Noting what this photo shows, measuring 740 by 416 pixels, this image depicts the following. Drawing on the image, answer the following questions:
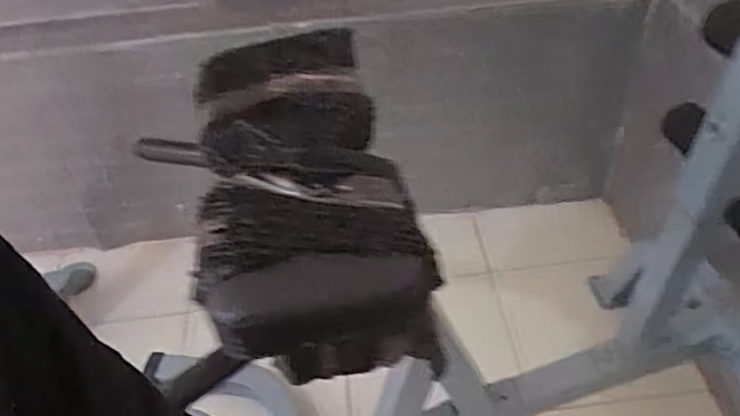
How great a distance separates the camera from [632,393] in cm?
136.4

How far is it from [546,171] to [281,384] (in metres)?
0.893

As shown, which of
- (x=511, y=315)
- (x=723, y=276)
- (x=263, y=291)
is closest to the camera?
(x=263, y=291)

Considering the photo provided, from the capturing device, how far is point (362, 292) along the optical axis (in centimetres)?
56.9

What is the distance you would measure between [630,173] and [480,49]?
20.54 inches

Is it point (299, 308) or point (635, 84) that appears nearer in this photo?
point (299, 308)

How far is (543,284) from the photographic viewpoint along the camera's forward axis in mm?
1623

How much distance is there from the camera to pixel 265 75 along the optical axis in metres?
0.797

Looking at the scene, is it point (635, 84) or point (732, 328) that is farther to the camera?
point (635, 84)

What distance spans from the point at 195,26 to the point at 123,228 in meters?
0.641

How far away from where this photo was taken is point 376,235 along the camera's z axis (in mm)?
590

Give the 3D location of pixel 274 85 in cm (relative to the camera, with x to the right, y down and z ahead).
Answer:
(-11.9, -15.3, 78.1)

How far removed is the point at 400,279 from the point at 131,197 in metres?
1.320

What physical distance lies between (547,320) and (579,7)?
74.4 centimetres

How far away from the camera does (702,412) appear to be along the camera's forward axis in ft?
4.284

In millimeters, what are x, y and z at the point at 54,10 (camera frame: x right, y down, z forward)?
(-731, -457, 1444)

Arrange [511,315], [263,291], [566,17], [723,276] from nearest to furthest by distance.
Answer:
[263,291] → [723,276] → [566,17] → [511,315]

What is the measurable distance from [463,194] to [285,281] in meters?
1.263

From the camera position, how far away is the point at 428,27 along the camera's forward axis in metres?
1.438

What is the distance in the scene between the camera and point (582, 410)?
1367 mm

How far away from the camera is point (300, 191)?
0.636 meters

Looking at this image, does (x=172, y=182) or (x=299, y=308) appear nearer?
(x=299, y=308)

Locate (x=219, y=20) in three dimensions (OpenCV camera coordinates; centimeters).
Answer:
(-33.9, -42.2, 141.2)
